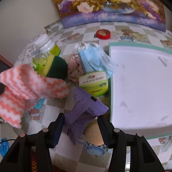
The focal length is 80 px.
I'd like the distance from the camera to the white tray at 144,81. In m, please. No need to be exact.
Roughly 0.16 metres

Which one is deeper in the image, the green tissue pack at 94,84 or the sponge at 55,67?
The sponge

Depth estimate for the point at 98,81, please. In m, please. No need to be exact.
Roughly 0.13 metres

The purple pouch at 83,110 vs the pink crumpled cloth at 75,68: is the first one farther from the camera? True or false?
False

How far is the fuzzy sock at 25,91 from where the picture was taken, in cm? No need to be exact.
Roughly 11 centimetres

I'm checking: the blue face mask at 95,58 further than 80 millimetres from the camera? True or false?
True

